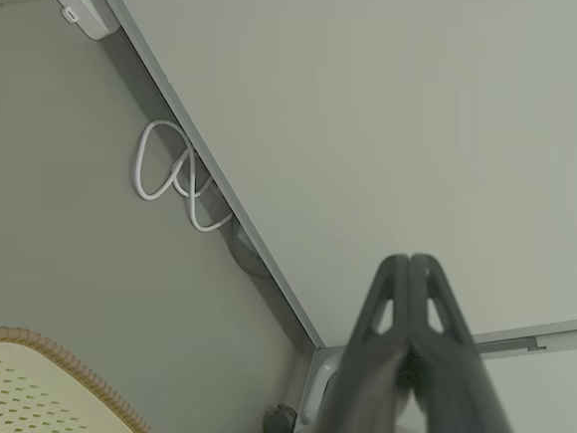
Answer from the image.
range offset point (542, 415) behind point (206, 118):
139mm
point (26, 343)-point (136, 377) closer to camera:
point (26, 343)
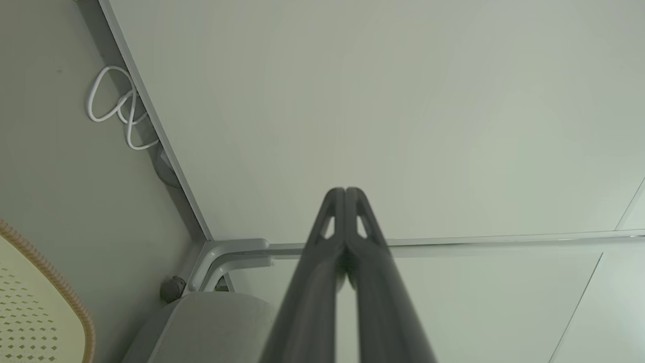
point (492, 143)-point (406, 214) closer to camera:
point (492, 143)
